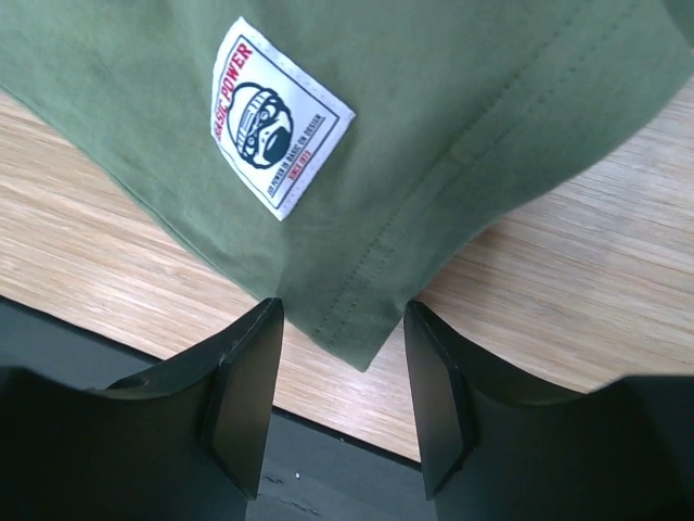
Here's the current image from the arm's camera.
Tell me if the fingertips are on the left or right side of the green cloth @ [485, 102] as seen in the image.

left

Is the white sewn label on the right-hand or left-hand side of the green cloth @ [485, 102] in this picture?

left

